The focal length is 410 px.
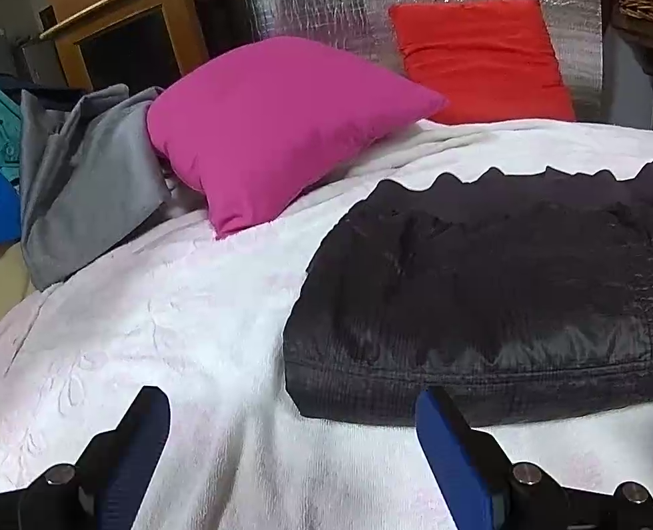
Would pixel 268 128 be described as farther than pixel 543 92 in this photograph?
No

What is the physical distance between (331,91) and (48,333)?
0.518m

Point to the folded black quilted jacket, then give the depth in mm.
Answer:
[543,308], 235 mm

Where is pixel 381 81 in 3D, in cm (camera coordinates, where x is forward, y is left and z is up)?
(58.9, -8.9, 28.4)

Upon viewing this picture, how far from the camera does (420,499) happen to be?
0.218 metres

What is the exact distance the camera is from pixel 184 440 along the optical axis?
277mm

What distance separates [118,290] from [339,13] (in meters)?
0.898

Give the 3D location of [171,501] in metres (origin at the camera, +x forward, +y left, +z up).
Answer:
(0.237, 0.106, -0.165)

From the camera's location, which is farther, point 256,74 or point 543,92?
point 543,92

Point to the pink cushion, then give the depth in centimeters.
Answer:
[283,128], 53.5 centimeters

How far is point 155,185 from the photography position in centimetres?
57.1

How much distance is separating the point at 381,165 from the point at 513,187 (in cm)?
23.4

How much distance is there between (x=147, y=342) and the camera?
1.248ft

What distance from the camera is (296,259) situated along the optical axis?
44.8cm

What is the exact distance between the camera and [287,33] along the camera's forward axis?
98.6cm

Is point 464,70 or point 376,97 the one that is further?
point 464,70

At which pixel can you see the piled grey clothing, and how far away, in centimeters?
[90, 188], 57.7 centimeters

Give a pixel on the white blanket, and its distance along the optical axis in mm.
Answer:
(157,335), 385 mm

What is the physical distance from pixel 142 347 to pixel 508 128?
28.02 inches

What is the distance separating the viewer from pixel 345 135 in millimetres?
547

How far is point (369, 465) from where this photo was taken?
9.58 inches
